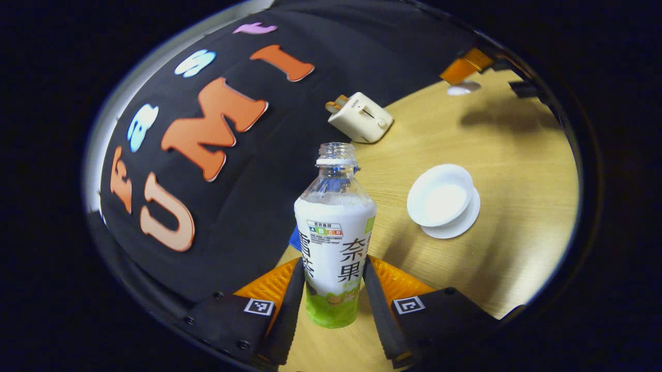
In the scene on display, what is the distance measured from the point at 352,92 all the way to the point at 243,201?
2.417 feet

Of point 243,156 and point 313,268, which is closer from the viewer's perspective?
point 313,268

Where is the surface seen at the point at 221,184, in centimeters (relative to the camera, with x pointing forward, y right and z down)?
(51.0, -40.4, -2.1)

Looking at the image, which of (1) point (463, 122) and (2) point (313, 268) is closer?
(2) point (313, 268)

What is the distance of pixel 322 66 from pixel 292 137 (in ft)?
1.469

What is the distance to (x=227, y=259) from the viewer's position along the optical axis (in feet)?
1.798

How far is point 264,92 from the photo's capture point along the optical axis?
0.507 meters

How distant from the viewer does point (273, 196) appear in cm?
60.7

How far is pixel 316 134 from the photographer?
0.642 m

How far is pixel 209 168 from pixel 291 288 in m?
0.591

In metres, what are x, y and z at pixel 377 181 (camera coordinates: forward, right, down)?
(0.407, 0.117, -0.023)

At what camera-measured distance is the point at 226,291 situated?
532 mm

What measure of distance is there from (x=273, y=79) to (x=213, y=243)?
805 mm

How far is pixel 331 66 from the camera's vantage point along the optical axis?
1.951 feet

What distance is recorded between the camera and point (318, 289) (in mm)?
112

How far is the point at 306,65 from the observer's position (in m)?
0.545

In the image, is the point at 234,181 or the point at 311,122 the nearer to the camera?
the point at 234,181
